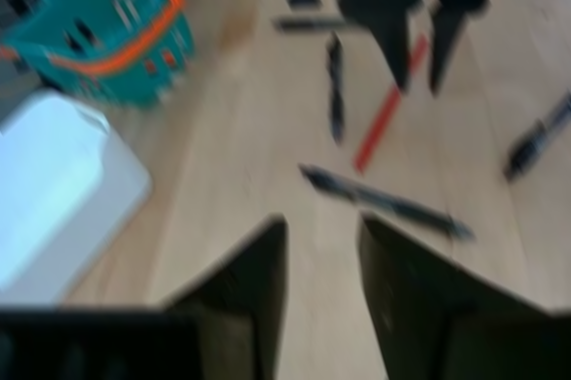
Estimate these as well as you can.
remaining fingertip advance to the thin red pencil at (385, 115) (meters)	0.238
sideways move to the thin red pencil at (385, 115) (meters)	0.082 to the right
